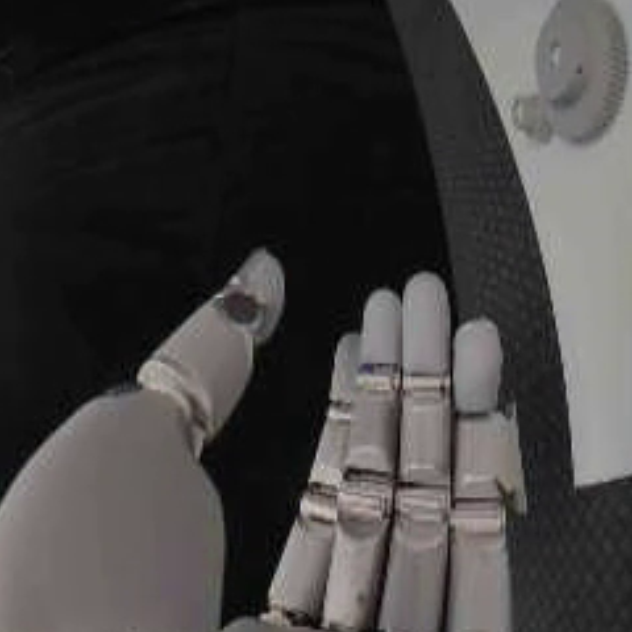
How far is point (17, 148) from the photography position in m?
0.972

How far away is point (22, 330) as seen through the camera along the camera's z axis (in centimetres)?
66.1

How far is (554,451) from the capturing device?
0.172 meters

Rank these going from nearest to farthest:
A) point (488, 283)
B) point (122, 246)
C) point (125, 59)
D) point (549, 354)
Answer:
1. point (549, 354)
2. point (488, 283)
3. point (122, 246)
4. point (125, 59)

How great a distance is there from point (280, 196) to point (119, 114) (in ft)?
1.996

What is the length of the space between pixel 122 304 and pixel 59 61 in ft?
3.762

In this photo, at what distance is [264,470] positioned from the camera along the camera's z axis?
56.6cm

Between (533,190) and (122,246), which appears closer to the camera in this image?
(533,190)

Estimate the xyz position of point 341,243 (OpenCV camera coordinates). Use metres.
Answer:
(0.055, -0.125, 0.781)

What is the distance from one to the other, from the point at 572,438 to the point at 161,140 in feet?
3.421

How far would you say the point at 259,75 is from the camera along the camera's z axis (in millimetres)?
1020

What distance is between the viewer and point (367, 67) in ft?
3.406

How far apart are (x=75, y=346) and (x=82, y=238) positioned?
28.9 cm

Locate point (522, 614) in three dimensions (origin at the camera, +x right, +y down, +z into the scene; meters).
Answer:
(0.135, 0.135, 0.170)

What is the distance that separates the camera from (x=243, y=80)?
3.317 ft

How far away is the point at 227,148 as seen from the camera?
90.3 cm

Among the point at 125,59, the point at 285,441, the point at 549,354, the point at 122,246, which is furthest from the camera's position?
the point at 125,59

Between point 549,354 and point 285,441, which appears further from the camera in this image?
point 285,441

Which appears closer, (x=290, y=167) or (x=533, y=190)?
(x=533, y=190)

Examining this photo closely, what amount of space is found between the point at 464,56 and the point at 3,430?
0.892 meters

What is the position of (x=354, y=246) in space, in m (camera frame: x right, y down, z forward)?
(0.082, -0.120, 0.773)

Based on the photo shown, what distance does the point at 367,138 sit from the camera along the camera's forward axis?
3.019 feet

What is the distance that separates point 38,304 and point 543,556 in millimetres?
971
